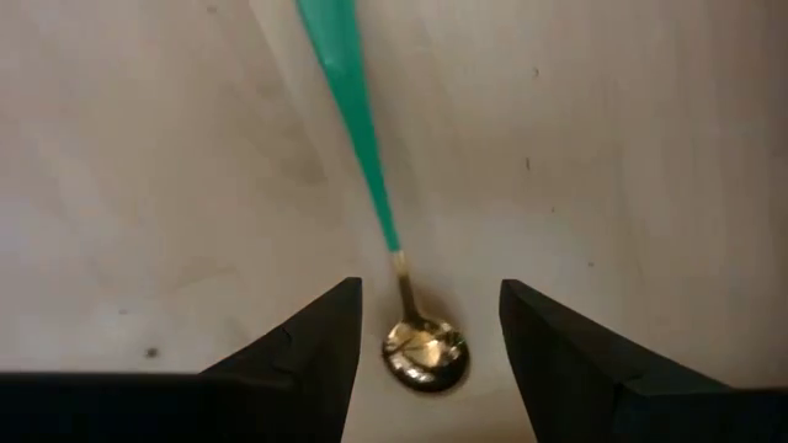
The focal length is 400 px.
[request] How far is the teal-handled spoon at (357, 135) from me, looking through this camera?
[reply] 13.5 centimetres
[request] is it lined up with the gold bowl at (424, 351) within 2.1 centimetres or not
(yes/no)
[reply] no
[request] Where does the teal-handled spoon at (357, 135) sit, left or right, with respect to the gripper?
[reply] left
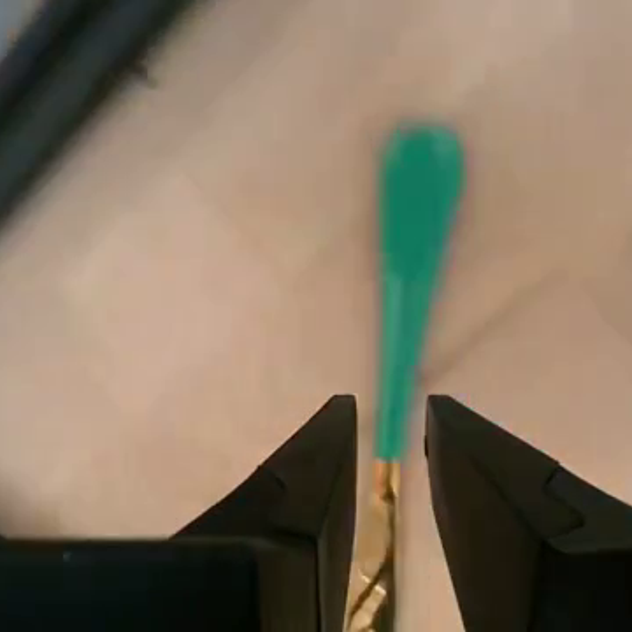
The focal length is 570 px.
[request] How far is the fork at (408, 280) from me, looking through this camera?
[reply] 15.8 centimetres
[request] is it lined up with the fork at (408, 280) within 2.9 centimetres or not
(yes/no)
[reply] yes
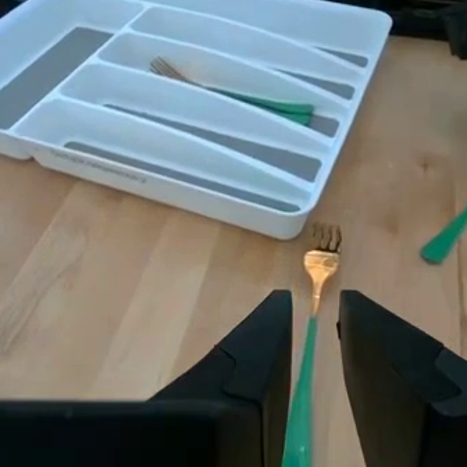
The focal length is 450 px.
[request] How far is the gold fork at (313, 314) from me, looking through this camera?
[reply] 31.8 centimetres
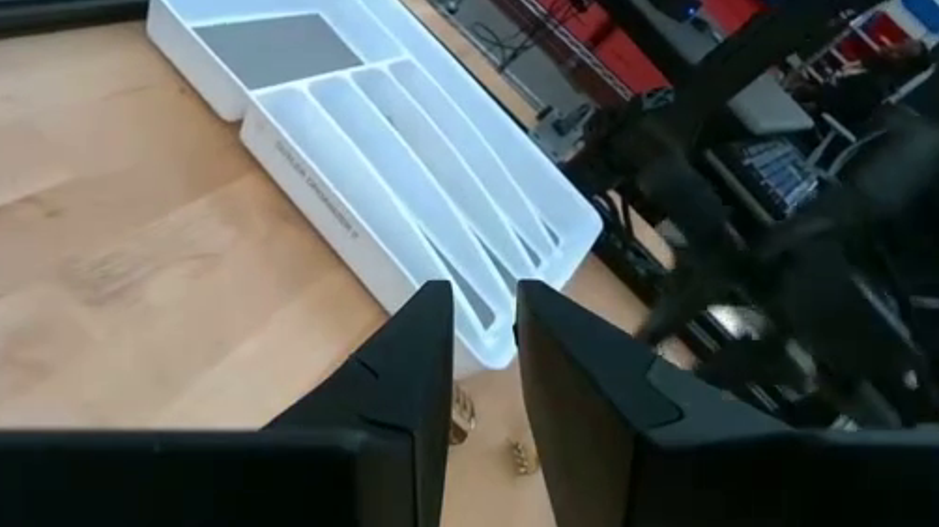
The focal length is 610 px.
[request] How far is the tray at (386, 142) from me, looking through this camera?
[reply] 51.0 centimetres
